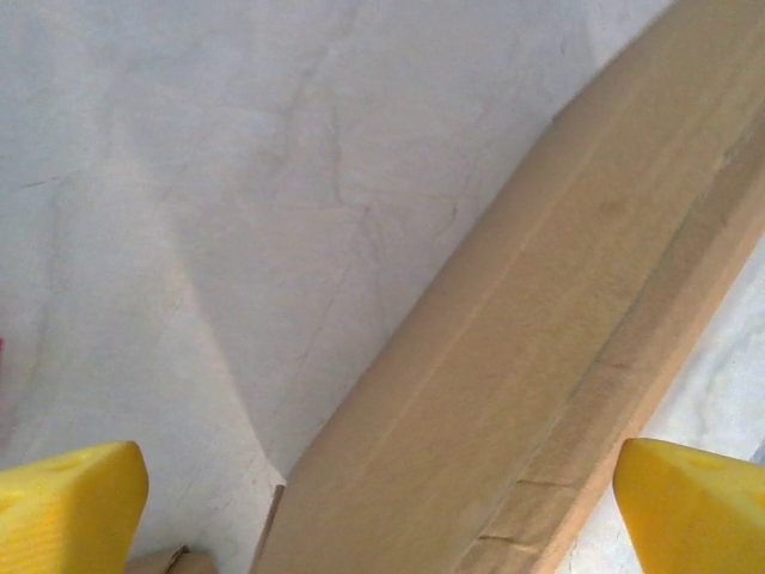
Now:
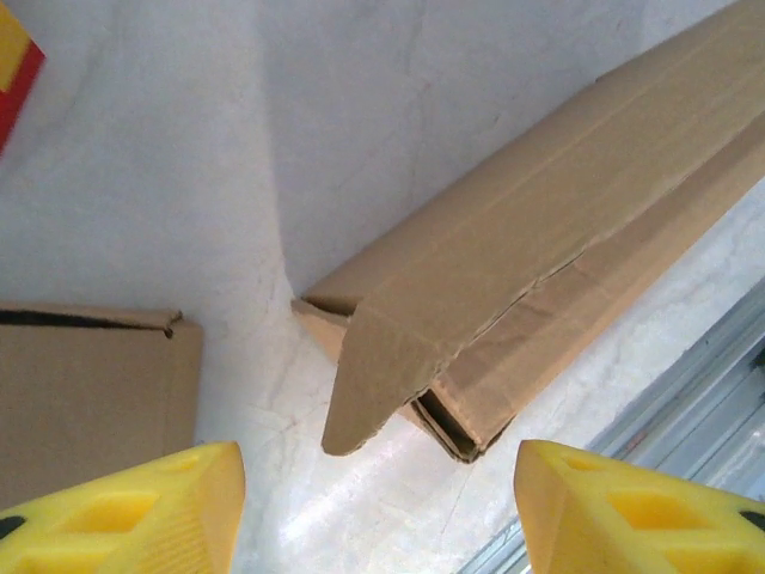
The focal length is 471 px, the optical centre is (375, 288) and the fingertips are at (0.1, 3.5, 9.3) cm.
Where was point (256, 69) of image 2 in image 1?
[188, 270]
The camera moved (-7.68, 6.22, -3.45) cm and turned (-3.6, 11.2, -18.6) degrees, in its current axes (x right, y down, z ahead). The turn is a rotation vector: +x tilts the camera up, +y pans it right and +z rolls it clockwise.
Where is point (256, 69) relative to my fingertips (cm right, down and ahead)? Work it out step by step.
Same point in image 1: (188, 270)
Lens distortion: small
With the camera's turn undone = (188, 270) rotated by (3.6, -11.2, 18.6) degrees = (93, 156)
Shift in x = 93 - 256 = -163 px
Pixels from centre = 93 - 375 = -282 px
Depth = (focal length * move right - pixels from centre * move ahead) / shift = (471 * (-7.68) - (-282) * (-3.45)) / (-163) = (-3617.28 - 972.9) / (-163) = -4590.18 / (-163) = 28.2 cm
Right of the camera = (x - centre x) * depth / focal length = (256 - 375) * 28.2 / 471 = -7.1 cm
Down from the camera = (y - centre y) * depth / focal length = (69 - 288) * 28.2 / 471 = -13.1 cm
From the fingertips = (right, down, depth) - fingertips = (-7.1, -13.1, 28.2) - (0.1, 3.5, 9.3) = (-7.2, -16.6, 18.9) cm
Would the fingertips close on that exact spot? no
